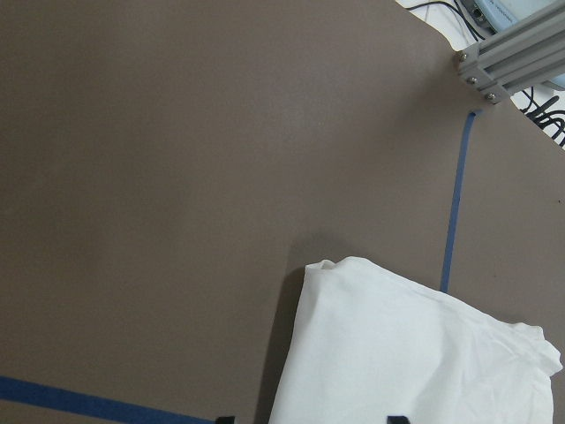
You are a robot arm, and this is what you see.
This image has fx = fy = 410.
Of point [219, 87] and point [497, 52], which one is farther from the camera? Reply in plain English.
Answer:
That's point [497, 52].
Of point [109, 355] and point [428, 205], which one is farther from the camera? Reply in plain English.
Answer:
That's point [428, 205].
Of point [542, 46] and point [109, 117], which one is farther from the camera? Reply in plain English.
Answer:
That's point [542, 46].
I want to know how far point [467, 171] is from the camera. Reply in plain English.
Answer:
Estimated at 418 mm.
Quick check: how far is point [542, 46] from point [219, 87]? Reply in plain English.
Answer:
302 mm or so.
